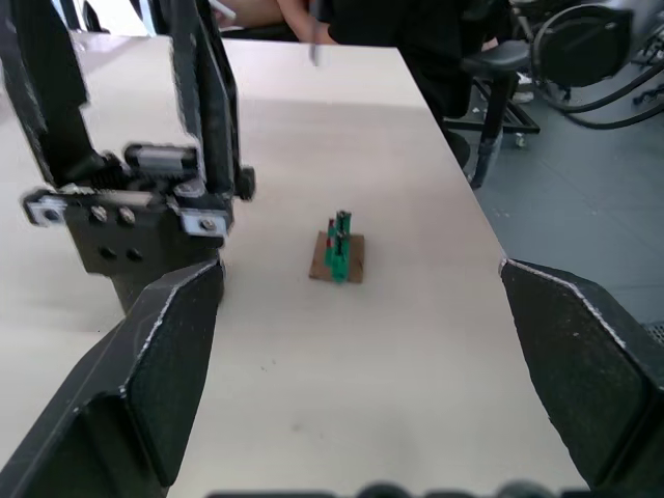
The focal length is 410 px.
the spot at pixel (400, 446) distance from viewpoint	15cm.
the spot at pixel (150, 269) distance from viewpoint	15cm.
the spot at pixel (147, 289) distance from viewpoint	7cm.
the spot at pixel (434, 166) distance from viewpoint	33cm.
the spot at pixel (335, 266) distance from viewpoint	21cm.
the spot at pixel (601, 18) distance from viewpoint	24cm.
